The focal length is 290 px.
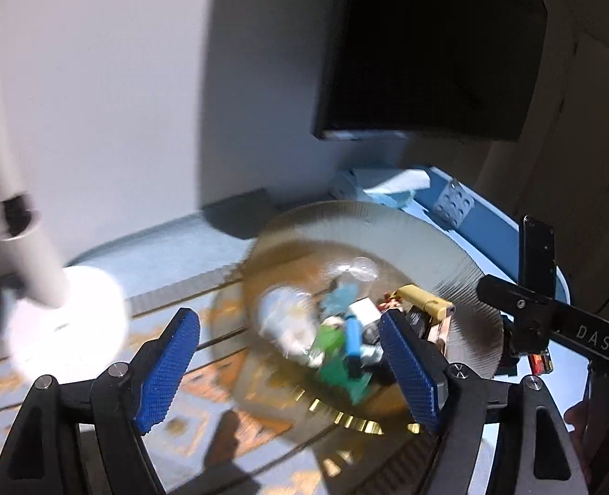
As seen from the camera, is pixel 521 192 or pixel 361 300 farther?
pixel 521 192

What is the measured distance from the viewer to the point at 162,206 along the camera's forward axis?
1.061 ft

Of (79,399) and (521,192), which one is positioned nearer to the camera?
(79,399)

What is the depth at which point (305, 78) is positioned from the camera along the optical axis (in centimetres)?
32.7

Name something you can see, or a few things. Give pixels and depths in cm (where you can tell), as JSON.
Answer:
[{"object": "ribbed amber glass plate", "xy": [439, 247]}, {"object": "dark monitor", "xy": [425, 42], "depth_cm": 25.3}]

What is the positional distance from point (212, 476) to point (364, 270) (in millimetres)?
261

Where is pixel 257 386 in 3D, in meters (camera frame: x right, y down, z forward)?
(-0.041, 0.126, 0.236)

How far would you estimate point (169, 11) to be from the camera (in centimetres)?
18.2

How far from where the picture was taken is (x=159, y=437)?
0.584ft

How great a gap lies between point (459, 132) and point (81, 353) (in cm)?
62.5

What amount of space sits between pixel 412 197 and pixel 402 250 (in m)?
0.19

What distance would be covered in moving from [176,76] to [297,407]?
342 mm

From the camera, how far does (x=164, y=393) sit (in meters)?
0.07

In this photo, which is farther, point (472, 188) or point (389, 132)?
point (472, 188)

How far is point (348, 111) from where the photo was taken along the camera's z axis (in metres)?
0.27

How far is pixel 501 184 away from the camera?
1119 millimetres

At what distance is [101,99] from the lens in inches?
7.81

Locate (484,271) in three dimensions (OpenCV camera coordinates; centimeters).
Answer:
(31.4, 4.4, 42.9)
